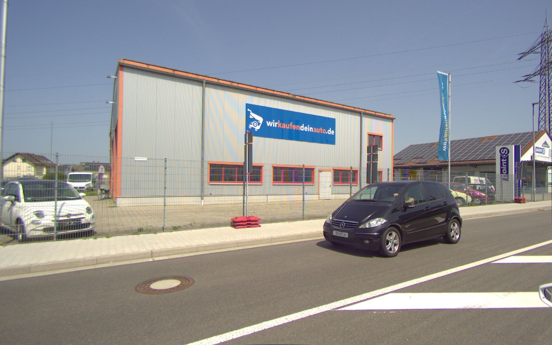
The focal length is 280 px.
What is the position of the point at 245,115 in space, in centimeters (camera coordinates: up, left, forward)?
(378, 215, 1887)

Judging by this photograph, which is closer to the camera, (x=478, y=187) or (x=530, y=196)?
(x=478, y=187)

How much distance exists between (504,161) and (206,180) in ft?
80.2

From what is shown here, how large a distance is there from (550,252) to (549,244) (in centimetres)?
106

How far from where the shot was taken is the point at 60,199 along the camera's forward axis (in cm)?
754

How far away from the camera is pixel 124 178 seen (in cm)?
1506

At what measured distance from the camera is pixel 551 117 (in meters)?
52.7

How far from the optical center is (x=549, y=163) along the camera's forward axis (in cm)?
4268

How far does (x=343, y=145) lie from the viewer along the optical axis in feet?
77.3

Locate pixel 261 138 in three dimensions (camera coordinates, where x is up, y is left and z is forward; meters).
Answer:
(2.39, 1.16, 19.50)

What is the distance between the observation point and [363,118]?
2489cm

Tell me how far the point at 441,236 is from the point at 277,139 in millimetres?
13680

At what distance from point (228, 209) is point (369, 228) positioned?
8.35 metres

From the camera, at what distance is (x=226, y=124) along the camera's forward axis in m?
18.1

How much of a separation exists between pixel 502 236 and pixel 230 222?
7758 millimetres

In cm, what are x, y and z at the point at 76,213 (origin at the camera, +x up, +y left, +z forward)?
(-99, 530, 745)

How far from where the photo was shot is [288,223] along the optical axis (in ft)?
30.7

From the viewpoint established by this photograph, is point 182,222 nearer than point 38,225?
No

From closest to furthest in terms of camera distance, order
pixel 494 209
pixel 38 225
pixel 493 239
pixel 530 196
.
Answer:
1. pixel 38 225
2. pixel 493 239
3. pixel 494 209
4. pixel 530 196

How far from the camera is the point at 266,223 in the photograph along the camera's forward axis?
368 inches

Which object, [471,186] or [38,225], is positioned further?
[471,186]

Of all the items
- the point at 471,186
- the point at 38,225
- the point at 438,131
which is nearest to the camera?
the point at 38,225

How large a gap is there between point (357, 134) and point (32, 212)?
22.3m
